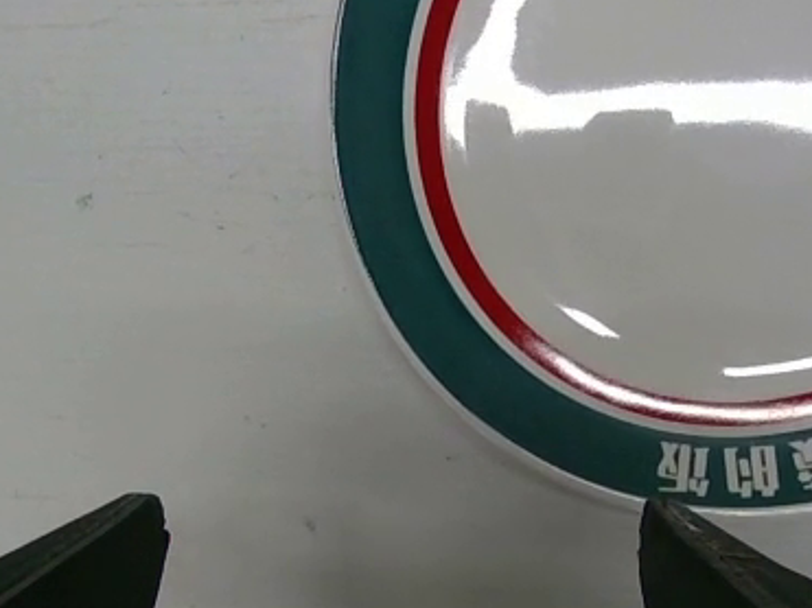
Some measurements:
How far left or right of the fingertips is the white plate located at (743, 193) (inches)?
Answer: 2.9 in to the right.
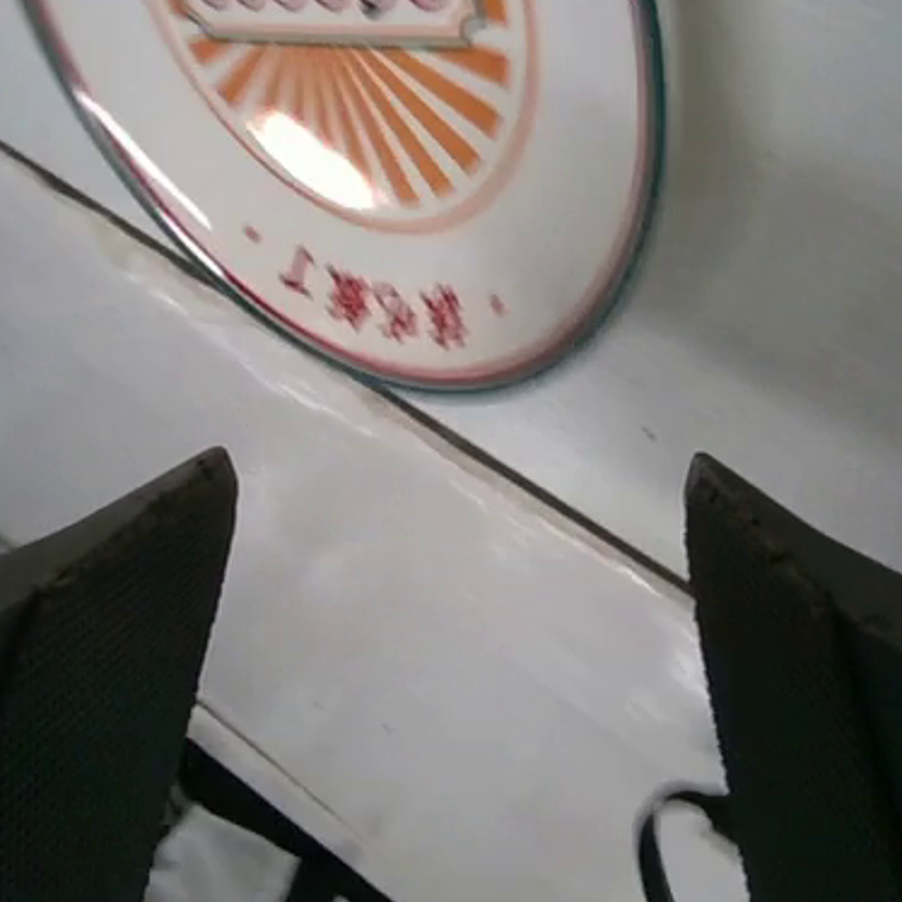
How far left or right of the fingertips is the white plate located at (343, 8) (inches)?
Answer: 1.1 in to the left.
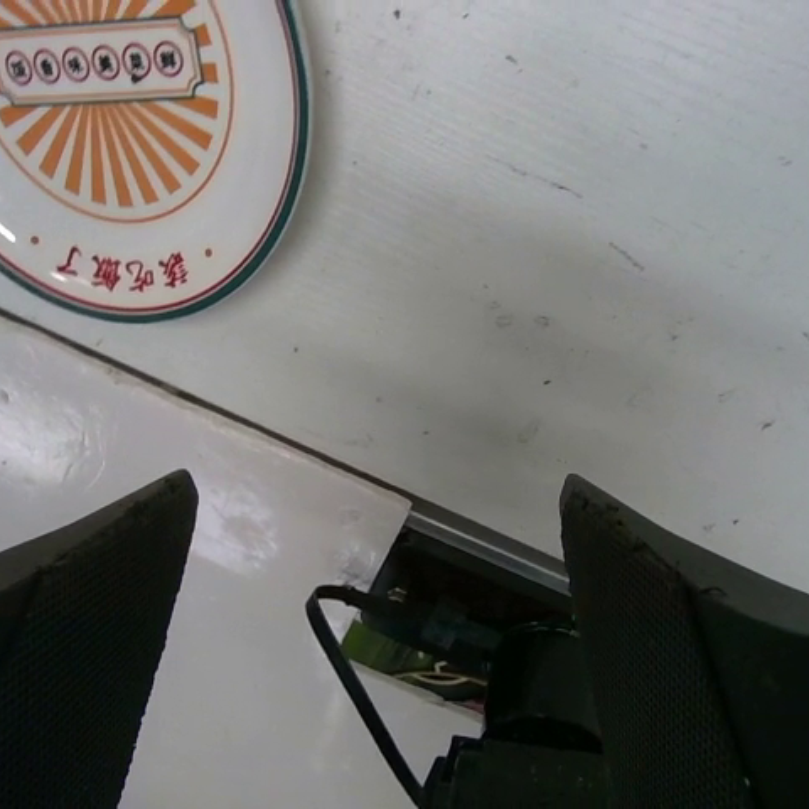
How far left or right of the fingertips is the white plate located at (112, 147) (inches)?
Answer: 4.4 in to the left.
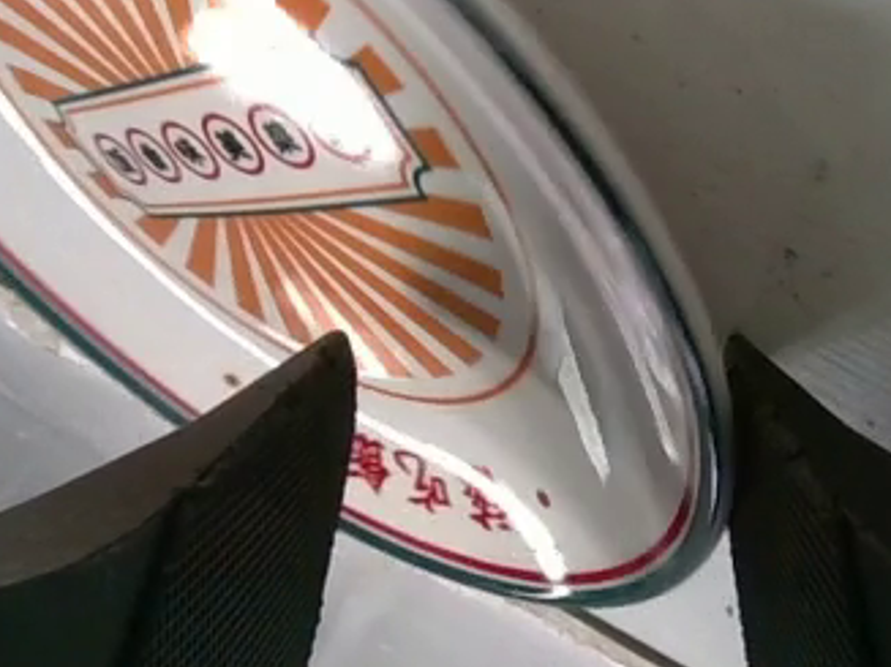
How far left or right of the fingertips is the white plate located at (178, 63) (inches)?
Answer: 2.0 in to the left.
